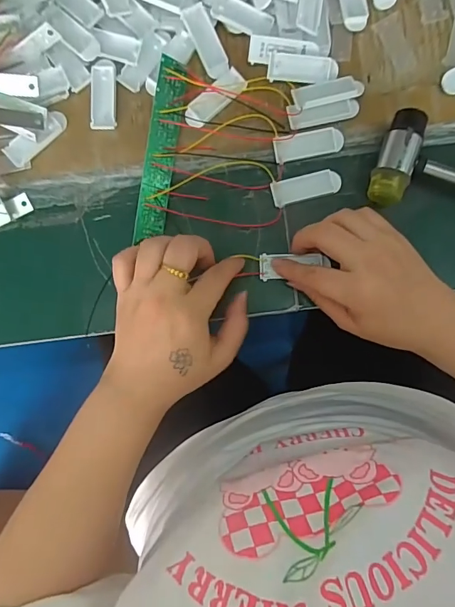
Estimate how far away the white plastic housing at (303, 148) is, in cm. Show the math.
Endpoints: (274, 152), (343, 137)
True size: about 5.9 cm
Size in the image = sqrt((343 - 274)^2 + (152 - 137)^2) = 71 px
Focal length: about 410 px
Distance = focal length * true size / size in the image = 410 * 5.9 / 71 = 34.1 cm
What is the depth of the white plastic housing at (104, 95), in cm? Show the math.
Endpoints: (103, 59), (103, 130)
True size: about 5.9 cm
Size in the image = 130 - 59 = 71 px
Distance = focal length * true size / size in the image = 410 * 5.9 / 71 = 34.1 cm
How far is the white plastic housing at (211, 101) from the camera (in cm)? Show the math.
Endpoints: (186, 123), (241, 75)
True size: about 6.0 cm
Size in the image = sqrt((241 - 186)^2 + (123 - 75)^2) = 73 px
Distance = focal length * true size / size in the image = 410 * 6.0 / 73 = 33.7 cm
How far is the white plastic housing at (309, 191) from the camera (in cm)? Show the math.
Endpoints: (272, 196), (340, 177)
True size: about 5.9 cm
Size in the image = sqrt((340 - 272)^2 + (196 - 177)^2) = 71 px
Distance = focal length * true size / size in the image = 410 * 5.9 / 71 = 34.1 cm
